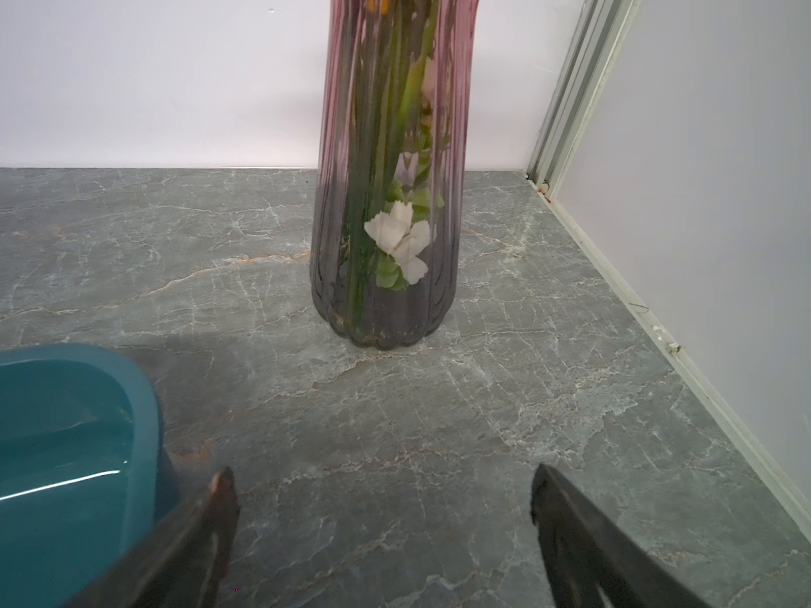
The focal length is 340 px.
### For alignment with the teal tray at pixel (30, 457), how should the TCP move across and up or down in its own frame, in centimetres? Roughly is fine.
Left by 15 cm, then down by 3 cm

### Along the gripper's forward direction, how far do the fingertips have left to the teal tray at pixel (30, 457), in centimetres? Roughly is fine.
4 cm

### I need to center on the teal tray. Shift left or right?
Left

